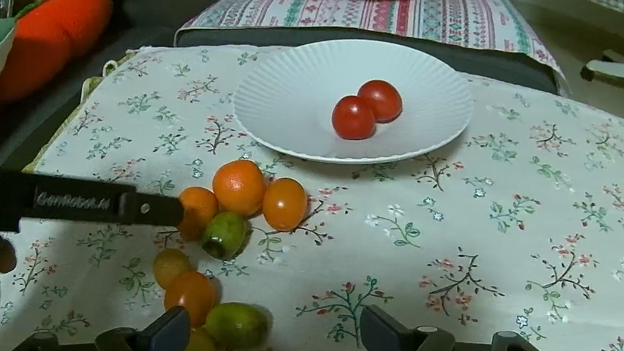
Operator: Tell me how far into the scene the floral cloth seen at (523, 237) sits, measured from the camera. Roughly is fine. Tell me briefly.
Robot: Depth: 0.22 metres.
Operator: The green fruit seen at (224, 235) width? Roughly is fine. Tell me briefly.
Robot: 0.03 metres, roughly.
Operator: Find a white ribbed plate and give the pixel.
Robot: (278, 90)
